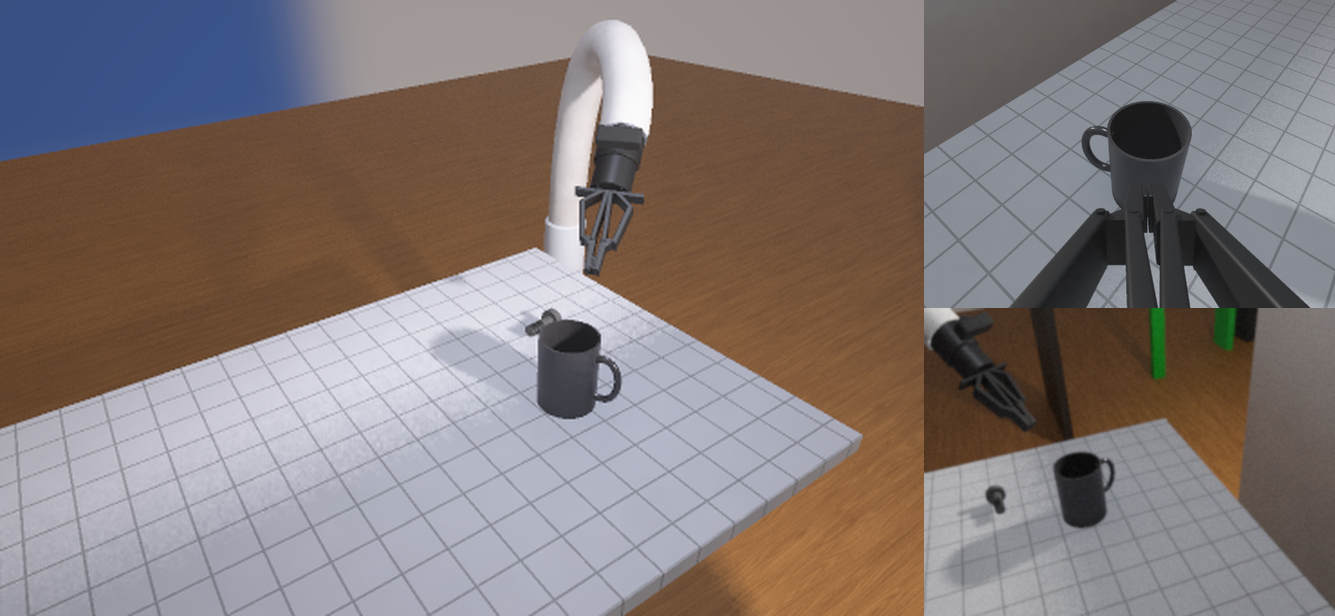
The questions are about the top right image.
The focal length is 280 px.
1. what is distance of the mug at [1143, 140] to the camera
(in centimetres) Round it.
Approximately 35 cm
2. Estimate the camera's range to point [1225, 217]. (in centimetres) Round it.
Approximately 34 cm
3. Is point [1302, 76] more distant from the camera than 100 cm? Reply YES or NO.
NO
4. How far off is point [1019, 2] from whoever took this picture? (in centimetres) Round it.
Approximately 66 cm
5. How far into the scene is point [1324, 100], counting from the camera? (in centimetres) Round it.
Approximately 48 cm
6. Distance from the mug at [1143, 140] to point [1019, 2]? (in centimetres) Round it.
Approximately 54 cm
